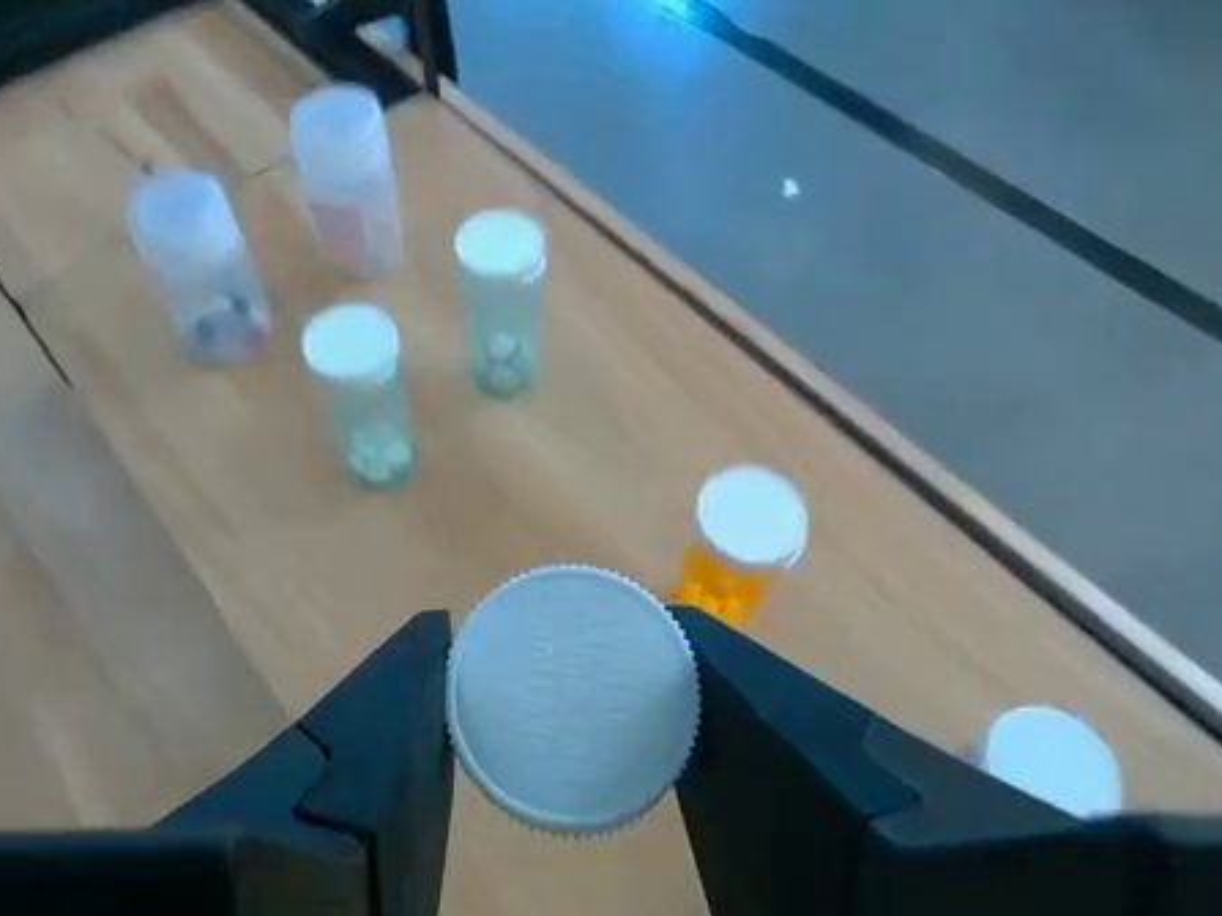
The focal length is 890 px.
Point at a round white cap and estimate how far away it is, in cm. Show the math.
Position in the image: (569, 668)
Edges: (574, 567), (574, 832)
Size in the image = 832 - 567 = 265 px
Real size ~ 2.6 cm
Depth = focal length * real size / size in the image = 890 * 2.6 / 265 = 8.7 cm
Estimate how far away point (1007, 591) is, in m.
0.27
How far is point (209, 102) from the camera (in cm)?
47.7
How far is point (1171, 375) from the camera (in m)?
1.42
